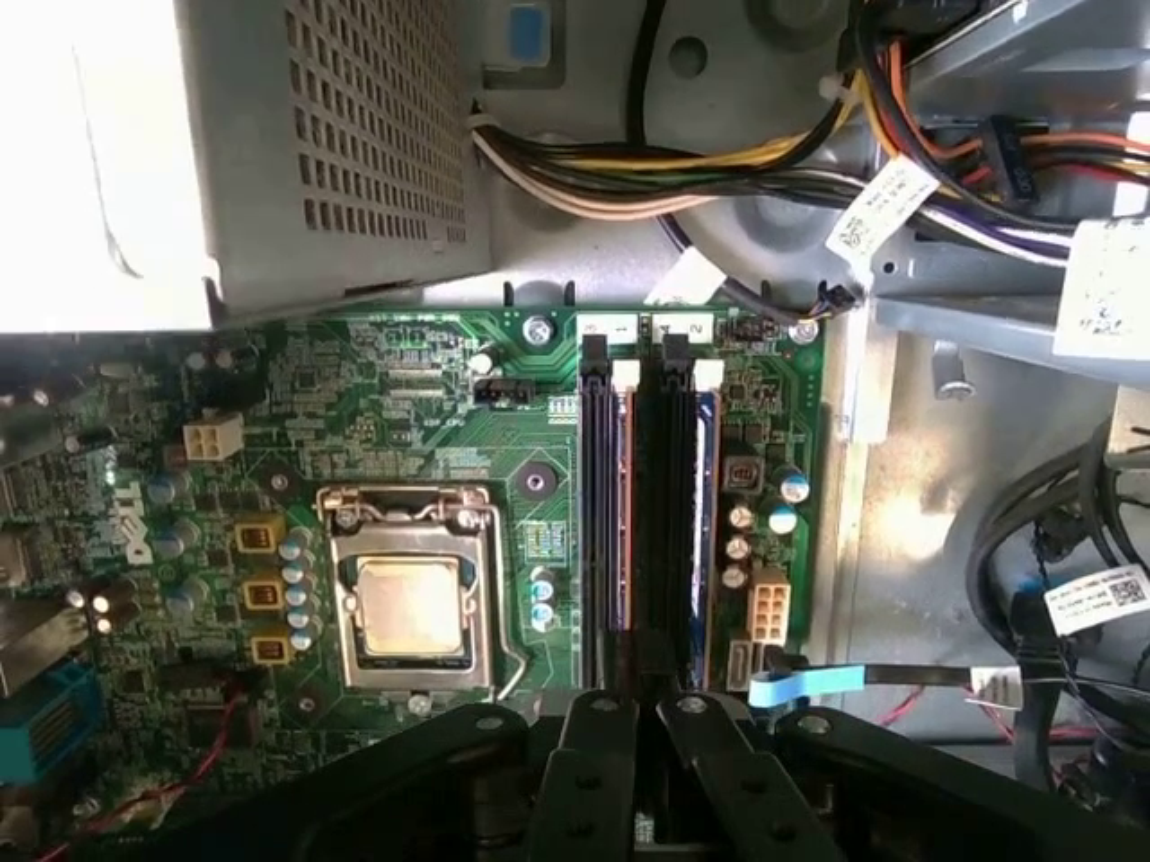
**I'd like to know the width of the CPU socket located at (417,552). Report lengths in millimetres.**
47 mm

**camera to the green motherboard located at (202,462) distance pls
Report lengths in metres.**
0.207 m

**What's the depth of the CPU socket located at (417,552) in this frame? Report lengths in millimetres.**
207 mm

